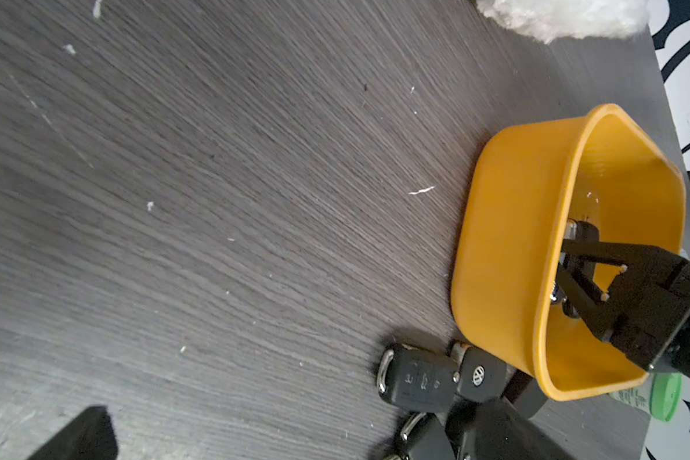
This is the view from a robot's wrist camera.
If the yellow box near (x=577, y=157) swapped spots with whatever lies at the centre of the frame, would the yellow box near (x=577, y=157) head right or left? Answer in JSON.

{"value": "left"}

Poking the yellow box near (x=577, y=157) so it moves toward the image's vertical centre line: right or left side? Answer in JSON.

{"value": "right"}

